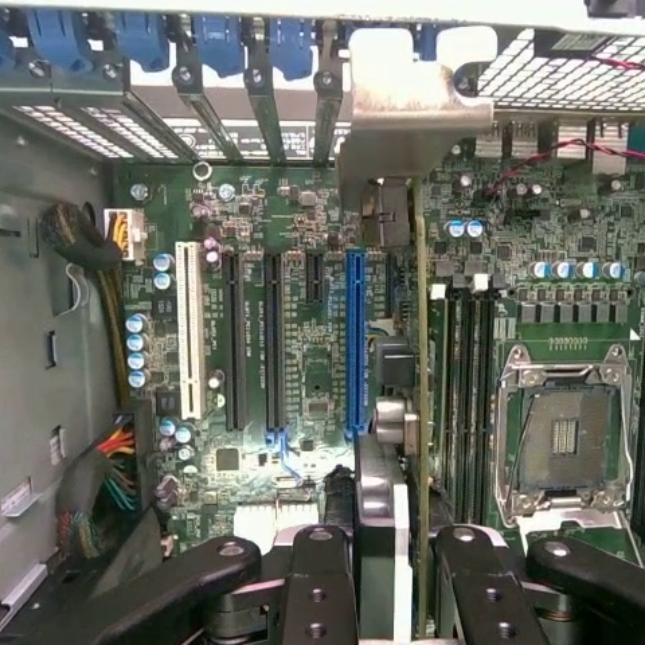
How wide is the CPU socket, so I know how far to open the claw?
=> 3.0 inches
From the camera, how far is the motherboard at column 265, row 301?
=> 10.5 inches
